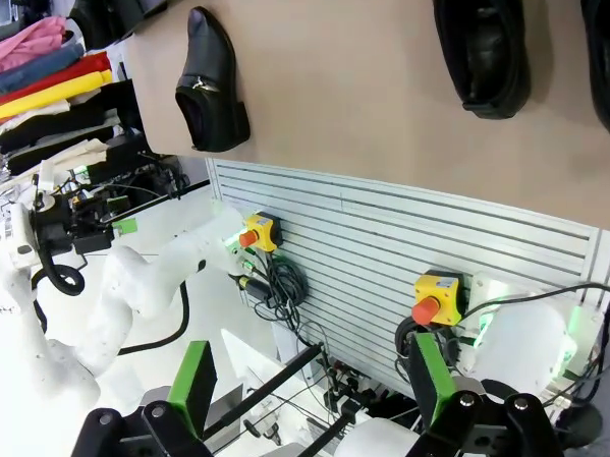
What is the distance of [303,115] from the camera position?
21.17 inches

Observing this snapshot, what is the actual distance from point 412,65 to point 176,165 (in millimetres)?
3149

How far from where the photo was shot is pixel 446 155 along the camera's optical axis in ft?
1.331

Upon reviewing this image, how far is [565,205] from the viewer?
321mm

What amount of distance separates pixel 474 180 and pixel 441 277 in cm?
26.8

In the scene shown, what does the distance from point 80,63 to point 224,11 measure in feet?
5.101

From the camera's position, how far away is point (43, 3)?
14.552ft

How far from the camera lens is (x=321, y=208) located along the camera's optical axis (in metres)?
0.804

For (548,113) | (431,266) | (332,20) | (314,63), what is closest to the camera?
(548,113)

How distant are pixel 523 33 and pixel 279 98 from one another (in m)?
0.382

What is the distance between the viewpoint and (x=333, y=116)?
50.1cm

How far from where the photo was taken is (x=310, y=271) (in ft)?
3.074

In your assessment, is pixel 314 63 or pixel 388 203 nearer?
pixel 314 63

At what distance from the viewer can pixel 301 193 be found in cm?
83.3

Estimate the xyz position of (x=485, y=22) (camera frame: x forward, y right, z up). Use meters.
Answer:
(0.280, 0.168, 0.194)

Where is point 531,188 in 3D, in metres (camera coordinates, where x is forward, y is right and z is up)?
(0.345, 0.242, 0.044)

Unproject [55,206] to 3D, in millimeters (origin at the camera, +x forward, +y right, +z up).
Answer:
(475, -380, 37)

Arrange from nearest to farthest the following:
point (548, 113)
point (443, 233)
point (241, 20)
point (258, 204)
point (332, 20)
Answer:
point (548, 113), point (332, 20), point (241, 20), point (443, 233), point (258, 204)

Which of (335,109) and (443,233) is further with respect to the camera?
(443,233)

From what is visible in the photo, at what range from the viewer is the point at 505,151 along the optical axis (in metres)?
0.350

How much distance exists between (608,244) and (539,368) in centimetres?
20.3

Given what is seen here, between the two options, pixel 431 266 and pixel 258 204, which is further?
pixel 258 204

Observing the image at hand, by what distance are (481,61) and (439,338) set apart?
1.771ft
